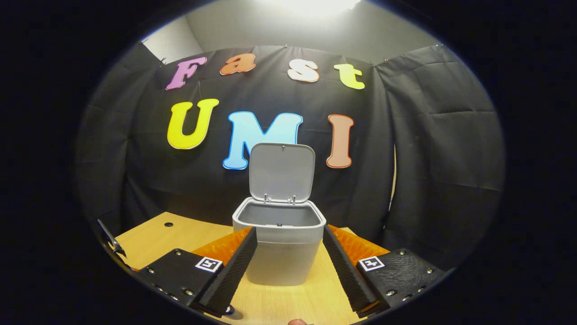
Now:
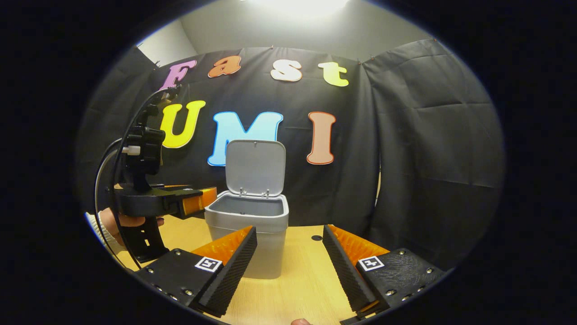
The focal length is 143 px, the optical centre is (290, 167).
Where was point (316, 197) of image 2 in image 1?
[333, 201]
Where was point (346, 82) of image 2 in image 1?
[362, 85]
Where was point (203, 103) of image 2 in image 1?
[217, 101]
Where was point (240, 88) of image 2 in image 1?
[256, 87]
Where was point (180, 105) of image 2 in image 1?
[190, 103]
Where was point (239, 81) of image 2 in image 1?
[254, 80]
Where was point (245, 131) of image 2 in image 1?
[263, 132]
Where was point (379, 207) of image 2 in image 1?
[394, 210]
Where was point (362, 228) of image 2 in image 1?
[377, 230]
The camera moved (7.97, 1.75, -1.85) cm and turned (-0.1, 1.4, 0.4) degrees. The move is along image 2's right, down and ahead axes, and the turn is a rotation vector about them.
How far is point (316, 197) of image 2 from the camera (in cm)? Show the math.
In image 1: (333, 201)
Lens distortion: too large to triangulate
Depth: about 79.5 cm
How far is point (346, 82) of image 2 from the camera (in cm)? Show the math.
In image 1: (362, 85)
Lens distortion: too large to triangulate
Depth: about 75.1 cm
